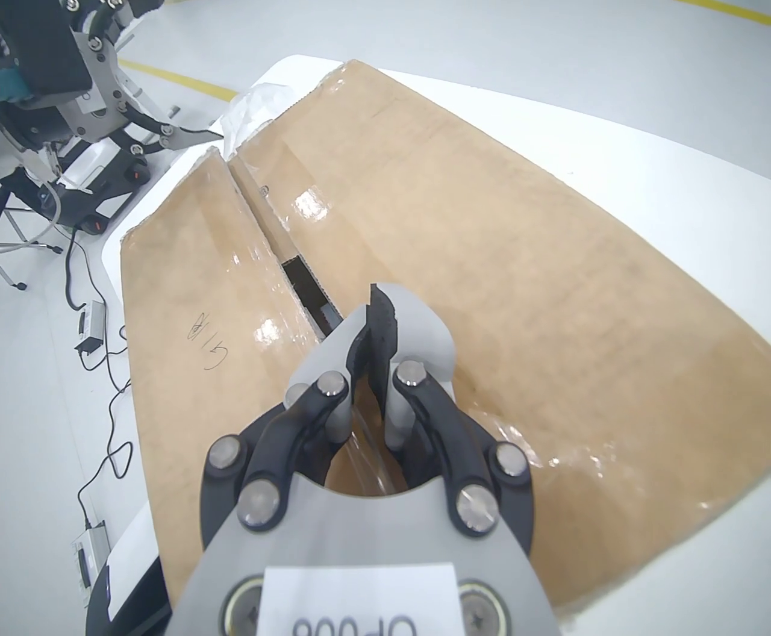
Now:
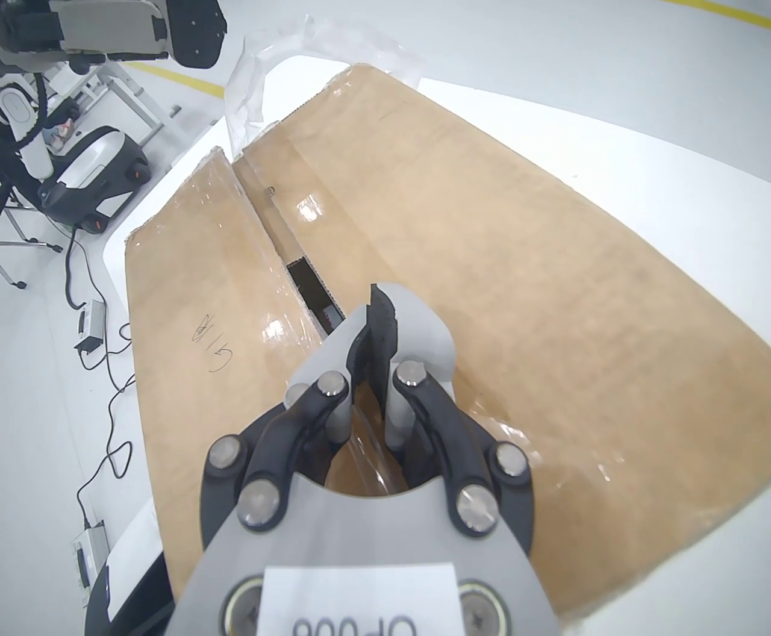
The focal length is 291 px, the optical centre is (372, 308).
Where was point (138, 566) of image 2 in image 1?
[138, 566]
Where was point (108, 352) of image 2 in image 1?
[108, 352]
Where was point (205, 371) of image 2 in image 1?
[197, 368]
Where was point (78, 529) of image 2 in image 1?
[78, 529]
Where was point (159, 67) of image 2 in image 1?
[158, 68]
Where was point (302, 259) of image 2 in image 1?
[297, 257]
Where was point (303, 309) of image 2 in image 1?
[298, 307]
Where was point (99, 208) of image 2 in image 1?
[98, 209]
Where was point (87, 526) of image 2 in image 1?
[88, 526]
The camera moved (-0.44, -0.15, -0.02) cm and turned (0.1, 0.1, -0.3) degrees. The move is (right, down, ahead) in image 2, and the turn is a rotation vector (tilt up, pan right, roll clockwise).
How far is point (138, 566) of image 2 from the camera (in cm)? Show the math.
Match in image 1: (138, 566)
Lens distortion: too large to triangulate
Estimated depth ≈ 56.8 cm
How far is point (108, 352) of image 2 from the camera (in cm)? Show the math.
Match in image 1: (108, 352)
Lens distortion: small
With the camera's turn undone = (108, 352) rotated by (-0.1, -0.1, 0.3) degrees = (107, 351)
Parallax in x = 107 − 108 = -1 px, too small to triangulate
Estimated depth ≈ 135.6 cm
